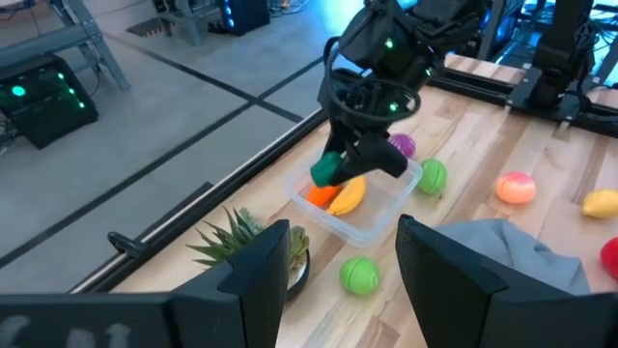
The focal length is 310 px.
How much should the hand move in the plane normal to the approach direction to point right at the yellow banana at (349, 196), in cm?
4.8 right and 14.6 down
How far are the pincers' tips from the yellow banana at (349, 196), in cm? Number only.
39.8
